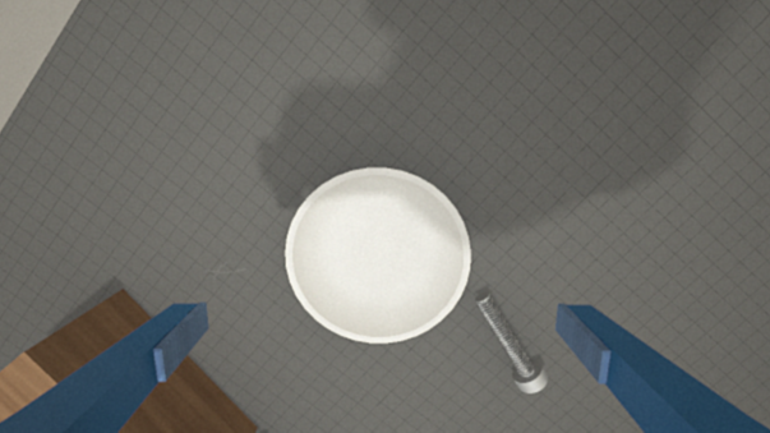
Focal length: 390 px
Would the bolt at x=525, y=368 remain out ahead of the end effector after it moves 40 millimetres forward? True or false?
True
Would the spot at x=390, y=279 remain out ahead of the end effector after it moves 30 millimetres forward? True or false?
True
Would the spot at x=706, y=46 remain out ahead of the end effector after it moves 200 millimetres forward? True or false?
False
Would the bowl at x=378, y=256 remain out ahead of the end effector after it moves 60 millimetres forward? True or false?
True
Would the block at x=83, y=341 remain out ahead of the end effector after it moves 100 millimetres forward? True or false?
False
